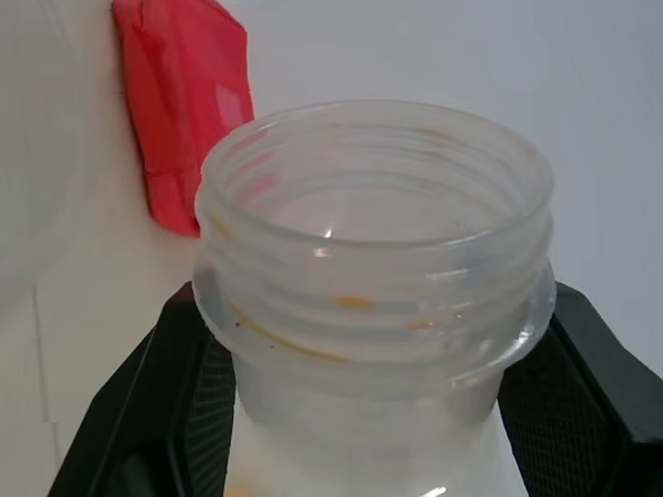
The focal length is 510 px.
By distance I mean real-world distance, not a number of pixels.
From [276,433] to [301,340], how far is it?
0.92 inches

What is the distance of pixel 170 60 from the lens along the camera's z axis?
0.326 meters

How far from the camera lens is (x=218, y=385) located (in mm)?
71

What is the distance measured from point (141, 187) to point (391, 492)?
304mm

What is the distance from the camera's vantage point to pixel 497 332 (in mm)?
68

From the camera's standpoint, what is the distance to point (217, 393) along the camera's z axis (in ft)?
0.231

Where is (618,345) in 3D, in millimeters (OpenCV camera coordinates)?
(37, 12, 68)

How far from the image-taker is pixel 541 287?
75mm

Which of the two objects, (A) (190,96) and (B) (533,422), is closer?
(B) (533,422)

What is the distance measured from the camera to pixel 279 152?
0.085 metres

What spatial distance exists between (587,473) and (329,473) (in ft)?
0.128

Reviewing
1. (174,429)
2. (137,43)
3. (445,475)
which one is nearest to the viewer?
(174,429)

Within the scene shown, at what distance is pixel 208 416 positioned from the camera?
6.7 cm

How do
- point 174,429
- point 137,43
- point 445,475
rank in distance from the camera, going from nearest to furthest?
point 174,429 → point 445,475 → point 137,43

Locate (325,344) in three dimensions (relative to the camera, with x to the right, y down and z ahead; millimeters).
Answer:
(-1, 12, 63)

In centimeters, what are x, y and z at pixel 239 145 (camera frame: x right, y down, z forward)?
(-1.5, -1.7, 8.3)

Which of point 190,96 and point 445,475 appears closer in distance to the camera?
point 445,475

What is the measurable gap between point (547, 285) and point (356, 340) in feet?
0.105

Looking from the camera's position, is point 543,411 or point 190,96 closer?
point 543,411

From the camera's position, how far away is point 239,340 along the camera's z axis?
0.222 ft

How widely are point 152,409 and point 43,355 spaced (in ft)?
0.619

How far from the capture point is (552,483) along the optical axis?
0.070m

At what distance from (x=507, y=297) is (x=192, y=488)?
4.7 centimetres
